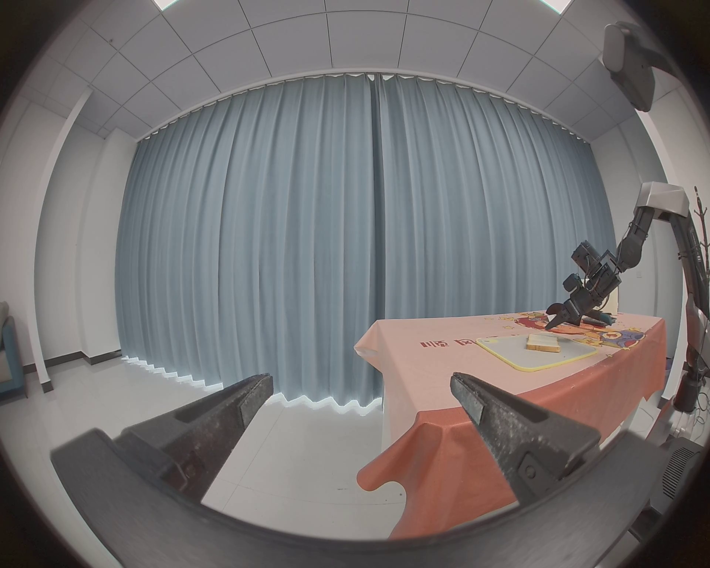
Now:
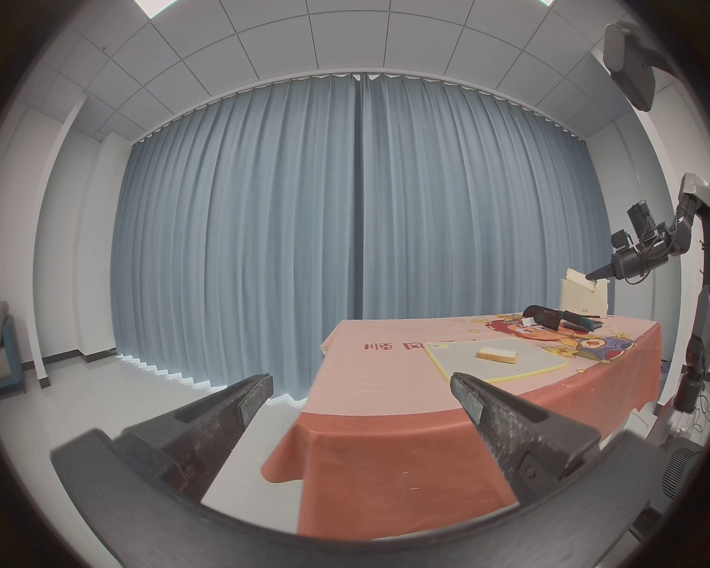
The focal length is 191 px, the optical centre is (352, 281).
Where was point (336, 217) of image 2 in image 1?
[357, 217]
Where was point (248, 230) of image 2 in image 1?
[264, 229]
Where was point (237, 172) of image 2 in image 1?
[252, 170]
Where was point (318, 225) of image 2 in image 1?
[339, 225]
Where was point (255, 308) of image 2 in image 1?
[272, 309]
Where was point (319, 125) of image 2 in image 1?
[336, 125]
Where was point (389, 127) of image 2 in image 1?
[406, 128]
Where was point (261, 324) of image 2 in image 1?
[279, 326]
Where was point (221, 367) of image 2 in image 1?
[235, 369]
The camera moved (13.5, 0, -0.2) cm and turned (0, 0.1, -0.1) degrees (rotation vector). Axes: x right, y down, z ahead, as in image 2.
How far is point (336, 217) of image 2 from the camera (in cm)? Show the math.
In image 1: (357, 217)
Lens distortion: small
Corrected for the turn = (357, 217) rotated by (0, -0.1, 0.1) degrees = (357, 217)
Disparity in x = 357 - 336 = 21 px
Pixels from centre = 357 - 352 = 5 px
Depth = (focal length * move right - pixels from centre * move ahead) / disparity = (191 * 13.5 - 5 * (-0.2)) / 21 = (2578.5 - (-1)) / 21 = 2579.5 / 21 = 122.8 cm
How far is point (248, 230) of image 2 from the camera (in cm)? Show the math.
In image 1: (264, 229)
Lens distortion: too large to triangulate
Depth by eye: about 128.0 cm
